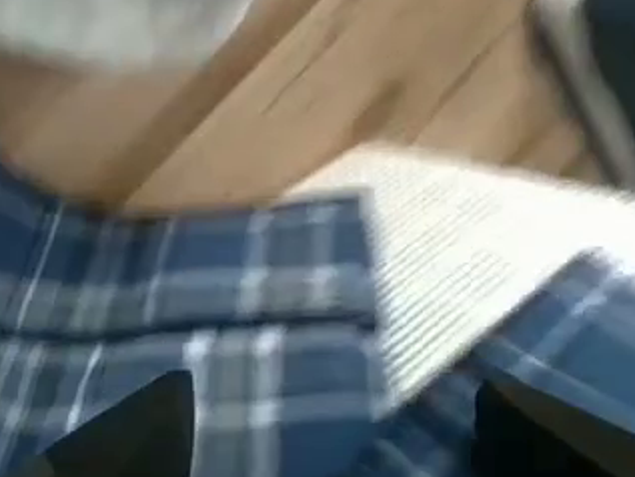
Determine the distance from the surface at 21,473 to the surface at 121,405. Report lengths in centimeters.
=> Best guess: 2.0 cm.
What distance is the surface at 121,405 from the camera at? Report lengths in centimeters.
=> 8.6 cm from the camera.
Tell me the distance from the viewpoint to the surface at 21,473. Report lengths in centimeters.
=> It's 6.6 cm away.
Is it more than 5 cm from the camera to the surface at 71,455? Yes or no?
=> yes
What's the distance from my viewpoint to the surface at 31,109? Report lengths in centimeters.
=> 20.5 cm.
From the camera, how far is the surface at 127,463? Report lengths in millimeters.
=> Its depth is about 69 mm.
